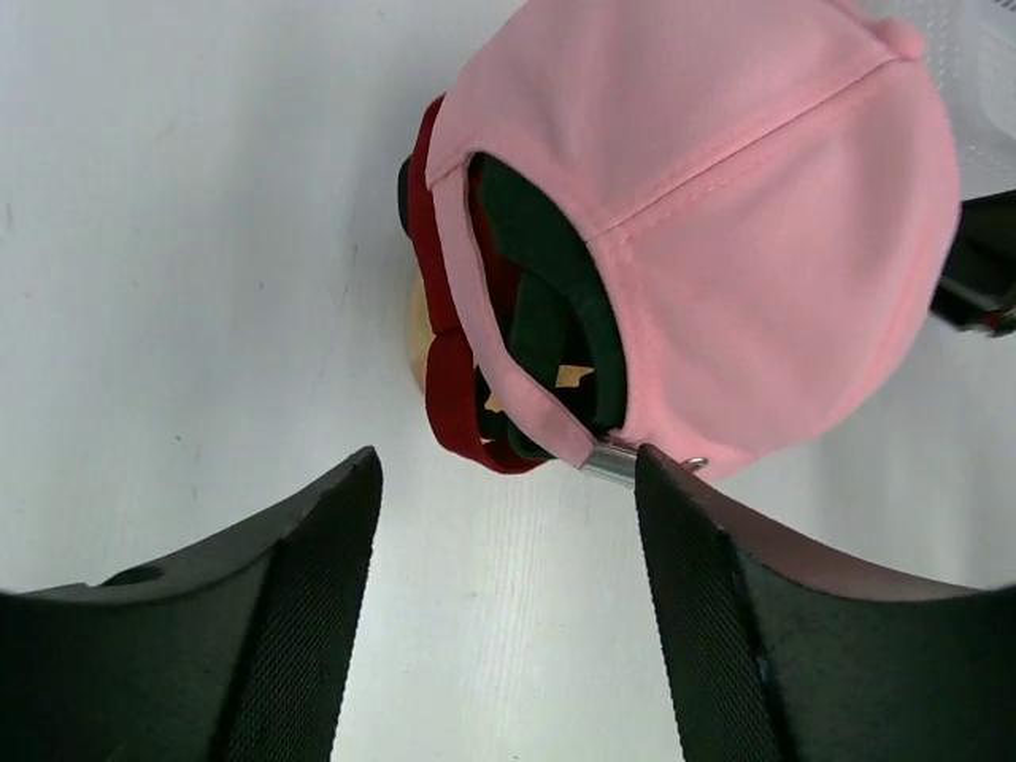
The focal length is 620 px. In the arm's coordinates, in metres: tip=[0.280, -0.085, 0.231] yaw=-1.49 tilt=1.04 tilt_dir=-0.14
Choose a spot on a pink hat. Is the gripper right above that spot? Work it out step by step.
Pink hat: pixel (746, 207)
Going straight down, the gripper lands at: (442, 460)
Offset right in the image ~ 0.058 m
Offset up in the image ~ 0.063 m
Image right, in the arm's axes = (cos(yaw), sin(yaw)) = (cos(-1.49), sin(-1.49)) = (0.081, -0.997)
Image up, in the arm's axes = (-sin(yaw), cos(yaw)) = (0.997, 0.081)
Move = offset right * image right + offset up * image up = 0.058 * (0.081, -0.997) + 0.063 * (0.997, 0.081) = (0.068, -0.053) m
Target = tip + move = (0.280, -0.085) + (0.068, -0.053) = (0.348, -0.138) m
Distance to move = sqrt(0.068**2 + (-0.053)**2) = 0.086 m
Lined up (within 0.02 m)? 0.086 >= 0.02, so no
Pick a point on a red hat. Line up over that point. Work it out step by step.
Red hat: pixel (453, 381)
Going straight down, the gripper lands at: (442, 460)
Offset right in the image ~ 0.001 m
Offset up in the image ~ 0.026 m
Image right, in the arm's axes = (cos(yaw), sin(yaw)) = (cos(-1.49), sin(-1.49)) = (0.081, -0.997)
Image up, in the arm's axes = (-sin(yaw), cos(yaw)) = (0.997, 0.081)
Move = offset right * image right + offset up * image up = 0.001 * (0.081, -0.997) + 0.026 * (0.997, 0.081) = (0.026, 0.001) m
Target = tip + move = (0.280, -0.085) + (0.026, 0.001) = (0.306, -0.084) m
Distance to move = sqrt(0.026**2 + 0.001**2) = 0.026 m
Already lined up (within 0.02 m)? 0.026 >= 0.02, so no
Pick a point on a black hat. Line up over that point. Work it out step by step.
Black hat: pixel (548, 302)
Going straight down, the gripper lands at: (442, 460)
Offset right in the image ~ 0.020 m
Offset up in the image ~ 0.045 m
Image right, in the arm's axes = (cos(yaw), sin(yaw)) = (cos(-1.49), sin(-1.49)) = (0.081, -0.997)
Image up, in the arm's axes = (-sin(yaw), cos(yaw)) = (0.997, 0.081)
Move = offset right * image right + offset up * image up = 0.020 * (0.081, -0.997) + 0.045 * (0.997, 0.081) = (0.046, -0.016) m
Target = tip + move = (0.280, -0.085) + (0.046, -0.016) = (0.326, -0.101) m
Distance to move = sqrt(0.046**2 + (-0.016)**2) = 0.049 m
Already lined up (within 0.02 m)? 0.049 >= 0.02, so no
